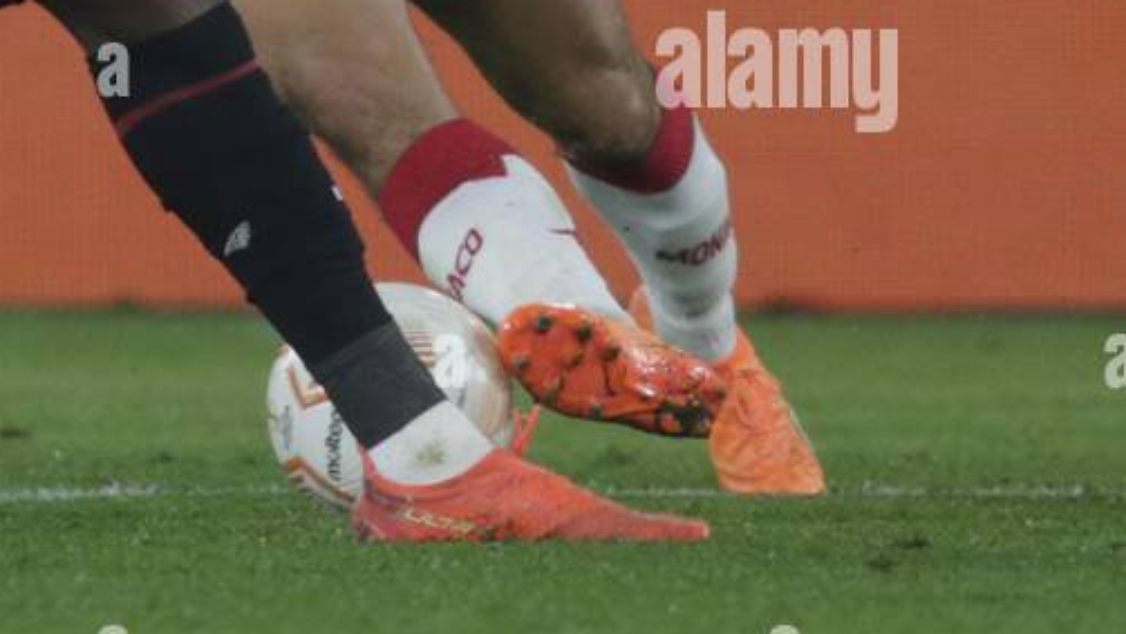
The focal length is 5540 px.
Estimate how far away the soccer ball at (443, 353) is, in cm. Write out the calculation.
Edges: (267, 434), (494, 343)
Physical size ≈ 30.9 cm
Size in pixels = √((494 - 267)² + (434 - 343)²) = 245 px
Distance = focal length · physical size / size in pixels = 5540 · 30.9 / 245 = 698.7 cm
